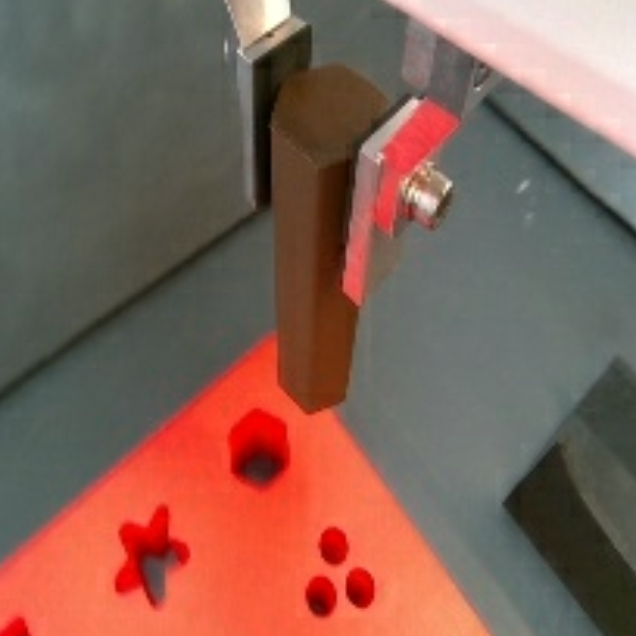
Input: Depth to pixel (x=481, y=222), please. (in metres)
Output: Depth: 0.426 meters.
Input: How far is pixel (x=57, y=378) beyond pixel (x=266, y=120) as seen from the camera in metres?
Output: Something like 0.191 meters.
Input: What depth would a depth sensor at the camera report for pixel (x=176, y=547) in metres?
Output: Roughly 0.250 meters.
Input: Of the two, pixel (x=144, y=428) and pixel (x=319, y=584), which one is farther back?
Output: Pixel (x=144, y=428) sits farther back.
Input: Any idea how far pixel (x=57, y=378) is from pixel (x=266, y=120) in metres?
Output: Close to 0.266 meters.
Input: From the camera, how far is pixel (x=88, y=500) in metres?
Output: Pixel (x=88, y=500) sits about 0.250 meters away.
